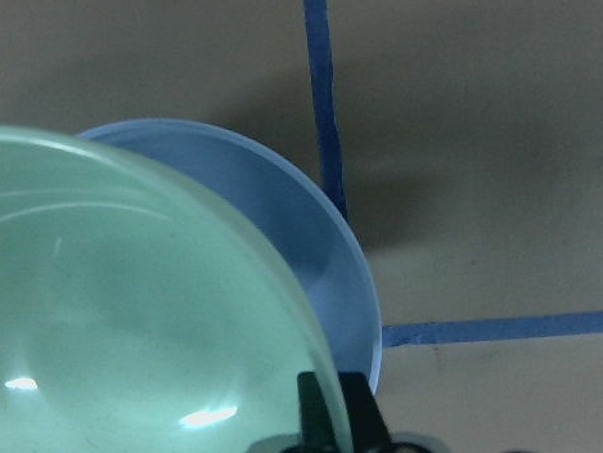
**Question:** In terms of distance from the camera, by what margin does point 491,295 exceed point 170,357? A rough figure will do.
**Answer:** Approximately 10 cm.

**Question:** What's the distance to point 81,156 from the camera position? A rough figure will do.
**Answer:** It's roughly 14 cm from the lens.

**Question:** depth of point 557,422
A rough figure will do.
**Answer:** Close to 28 cm.

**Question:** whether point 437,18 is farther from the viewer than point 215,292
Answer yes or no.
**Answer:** Yes.

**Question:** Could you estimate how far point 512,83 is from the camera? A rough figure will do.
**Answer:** Estimated at 26 cm.

